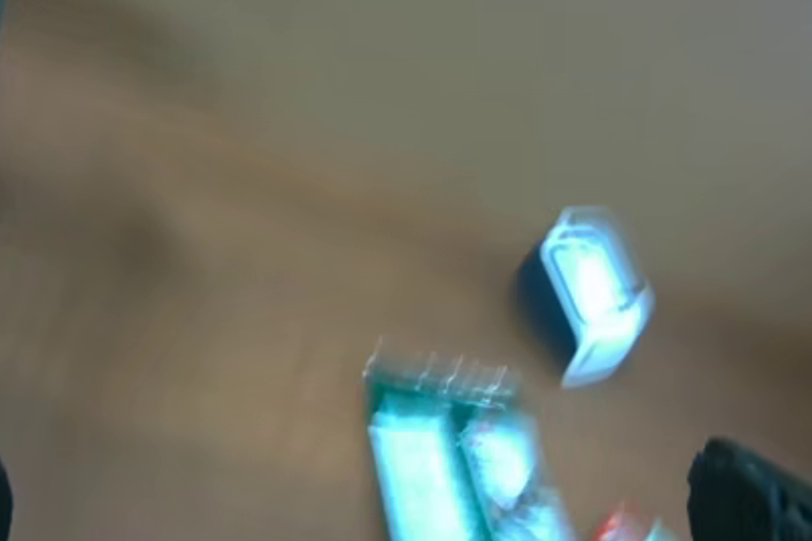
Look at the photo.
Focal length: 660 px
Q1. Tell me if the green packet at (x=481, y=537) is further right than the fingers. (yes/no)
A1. Yes

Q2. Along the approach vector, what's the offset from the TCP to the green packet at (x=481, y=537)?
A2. Estimated 22.1 cm.

